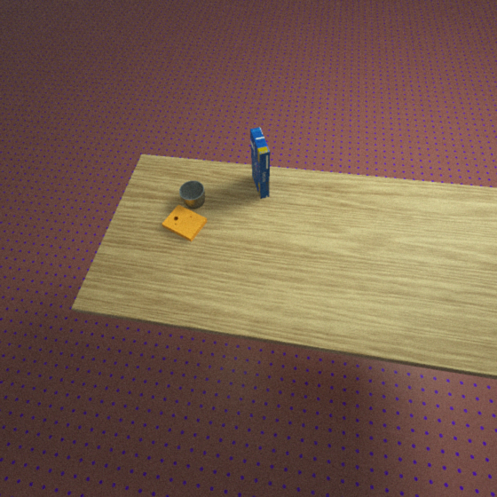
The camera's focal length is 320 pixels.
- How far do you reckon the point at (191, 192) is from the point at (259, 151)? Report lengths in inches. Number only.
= 10.6
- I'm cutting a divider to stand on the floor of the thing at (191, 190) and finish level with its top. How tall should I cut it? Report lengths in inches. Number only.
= 1.7
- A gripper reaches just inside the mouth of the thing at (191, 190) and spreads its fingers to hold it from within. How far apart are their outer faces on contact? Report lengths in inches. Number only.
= 2.7
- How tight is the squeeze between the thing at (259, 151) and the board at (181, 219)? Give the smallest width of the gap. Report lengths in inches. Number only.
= 6.8
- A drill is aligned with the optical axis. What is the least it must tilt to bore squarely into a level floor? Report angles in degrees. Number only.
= 30
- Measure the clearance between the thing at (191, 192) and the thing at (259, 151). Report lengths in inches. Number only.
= 6.1
